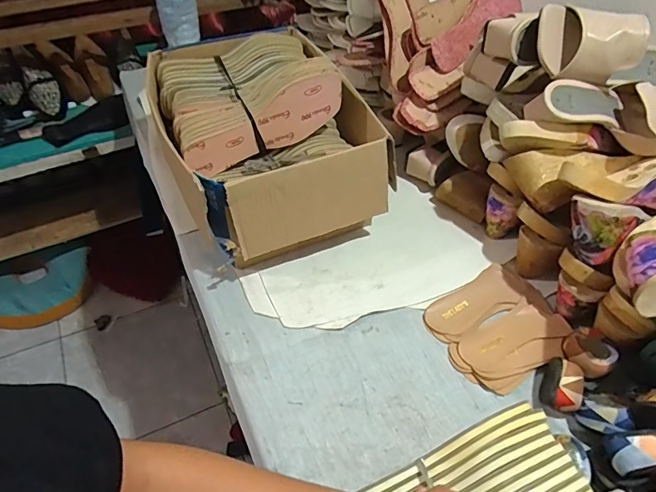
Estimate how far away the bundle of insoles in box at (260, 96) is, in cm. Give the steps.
Edge pixels: (170, 131), (335, 66)
Actual span ≈ 27.6 cm
Span in pixels = sqrt((335 - 170)^2 + (131 - 66)^2) = 177 px
Focal length ≈ 460 px
Depth = focal length * actual span / span in pixels = 460 * 27.6 / 177 = 71.7 cm
